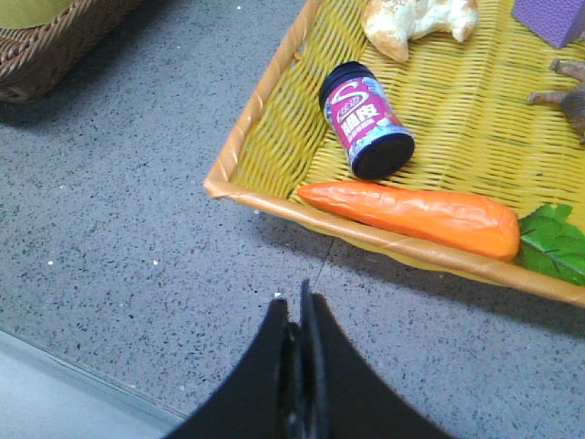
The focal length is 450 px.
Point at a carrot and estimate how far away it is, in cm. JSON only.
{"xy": [410, 216], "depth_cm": 28.4}
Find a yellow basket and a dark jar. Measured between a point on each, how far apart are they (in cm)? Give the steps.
Yellow basket: at (266, 87), depth ≈ 31.7 cm
Dark jar: at (366, 118), depth ≈ 31.0 cm
Offset across the image ≈ 7.3 cm
Depth offset = 31.7 − 31.0 = 0.7 cm
Distance = √(offset across the image² + depth offset²) = √(7.3² + 0.7²) = 7.3 cm
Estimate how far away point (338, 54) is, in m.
0.391
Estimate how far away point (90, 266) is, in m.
0.314
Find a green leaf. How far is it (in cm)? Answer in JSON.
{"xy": [555, 243], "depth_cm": 26.1}
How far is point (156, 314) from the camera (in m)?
0.293
